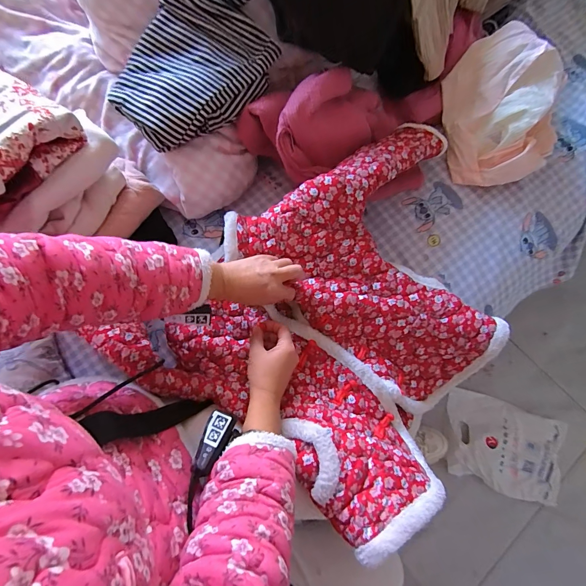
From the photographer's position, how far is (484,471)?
1.00m

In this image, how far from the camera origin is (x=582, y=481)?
1.12 meters

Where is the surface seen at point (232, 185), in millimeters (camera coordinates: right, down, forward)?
(-118, -211, 640)

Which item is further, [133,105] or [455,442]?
[455,442]

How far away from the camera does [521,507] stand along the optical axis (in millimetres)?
1019

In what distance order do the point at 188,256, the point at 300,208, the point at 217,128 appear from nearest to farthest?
the point at 188,256 → the point at 300,208 → the point at 217,128

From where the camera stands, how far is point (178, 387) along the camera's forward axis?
1.479ft

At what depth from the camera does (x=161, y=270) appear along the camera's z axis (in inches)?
15.41

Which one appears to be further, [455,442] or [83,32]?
[455,442]

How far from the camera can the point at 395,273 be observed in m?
0.56

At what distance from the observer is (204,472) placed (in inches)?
14.47

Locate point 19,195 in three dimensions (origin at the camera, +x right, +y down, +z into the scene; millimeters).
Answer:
(-380, -135, 456)

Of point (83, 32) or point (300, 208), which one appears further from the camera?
point (83, 32)

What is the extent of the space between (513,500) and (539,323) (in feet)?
2.03

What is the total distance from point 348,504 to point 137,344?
0.36 metres

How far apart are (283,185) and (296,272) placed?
287 millimetres

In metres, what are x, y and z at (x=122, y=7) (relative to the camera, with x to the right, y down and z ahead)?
(-0.301, -0.506, 0.581)

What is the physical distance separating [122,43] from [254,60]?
0.890 feet

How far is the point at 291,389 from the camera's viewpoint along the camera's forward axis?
0.50 metres

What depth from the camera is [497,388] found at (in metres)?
1.12

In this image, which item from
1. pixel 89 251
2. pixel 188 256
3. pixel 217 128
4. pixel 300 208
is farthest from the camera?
pixel 217 128

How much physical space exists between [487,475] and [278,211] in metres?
1.02

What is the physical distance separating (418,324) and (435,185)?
0.33m
